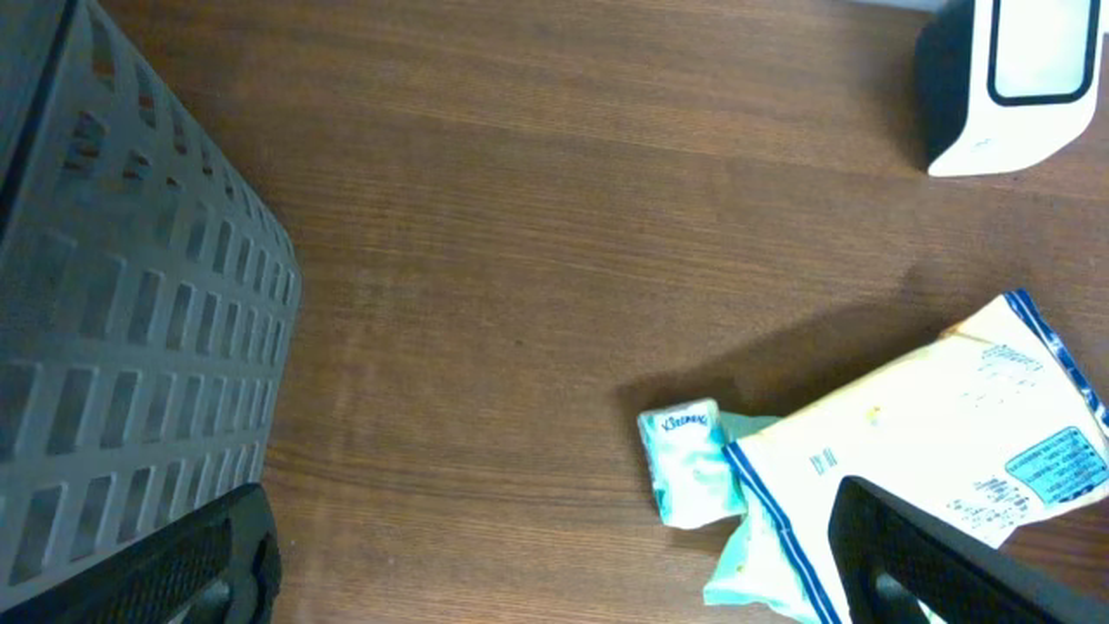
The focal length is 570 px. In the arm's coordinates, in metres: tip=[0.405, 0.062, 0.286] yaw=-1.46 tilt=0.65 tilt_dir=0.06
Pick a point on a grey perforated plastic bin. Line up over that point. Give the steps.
Grey perforated plastic bin: pixel (151, 274)
Spot straight below the gripper: (537, 445)
Offset right in the image ≈ -0.145 m
Offset up in the image ≈ 0.067 m
Image right, in the arm's axes = (cos(yaw), sin(yaw)) = (cos(-1.46), sin(-1.46)) = (0.111, -0.994)
Image up, in the arm's axes = (-sin(yaw), cos(yaw)) = (0.994, 0.111)
Move = offset right · image right + offset up · image up = -0.145 · (0.111, -0.994) + 0.067 · (0.994, 0.111) = (0.051, 0.152) m
New position = tip + move = (0.405, 0.062) + (0.051, 0.152) = (0.456, 0.214) m
Distance to move = √(0.051² + 0.152²) = 0.160 m
Lined up already (within 0.02 m)? 0.160 ≥ 0.02, so no
